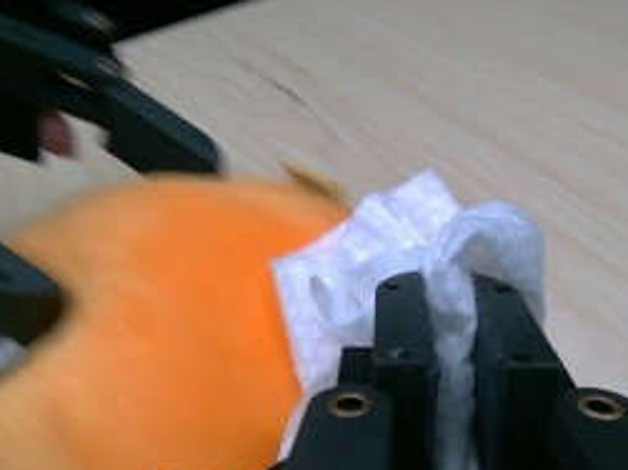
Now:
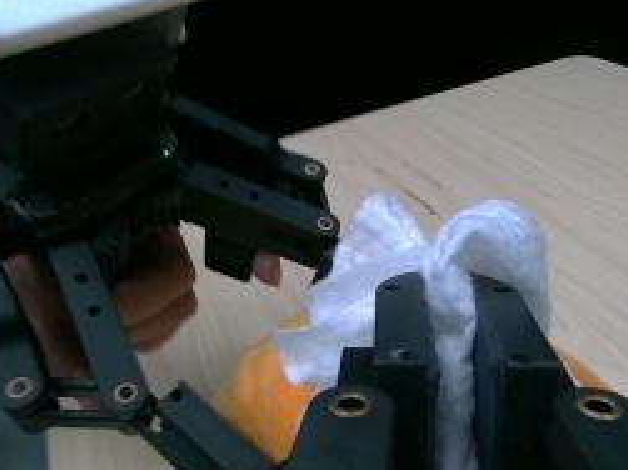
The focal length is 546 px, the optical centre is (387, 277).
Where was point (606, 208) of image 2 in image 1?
[480, 85]
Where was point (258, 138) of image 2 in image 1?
moved
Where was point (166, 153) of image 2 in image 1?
moved
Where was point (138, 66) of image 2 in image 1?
moved
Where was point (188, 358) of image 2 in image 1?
hidden
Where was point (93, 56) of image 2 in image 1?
out of view
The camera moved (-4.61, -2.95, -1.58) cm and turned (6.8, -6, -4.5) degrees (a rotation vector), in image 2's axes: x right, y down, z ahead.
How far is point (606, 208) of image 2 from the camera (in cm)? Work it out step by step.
In image 1: (480, 85)
Lens distortion: small
Corrected for the turn = (480, 85) rotated by (-6.8, 6, 4.5) degrees = (548, 161)
Parallax in x = 548 - 606 = -58 px
Pixels from centre = 548 - 387 = 161 px
Depth = (focal length * move right - pixels from centre * move ahead) / parallax = (546 * (-4.61) - 161 * (-1.58)) / (-58) = (-2517.06 - (-254.38)) / (-58) = -2262.68 / (-58) = 39.0 cm
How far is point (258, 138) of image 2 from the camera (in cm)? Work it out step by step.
In image 1: it moved, so can't triangulate
Estimated depth ~ 17.5 cm
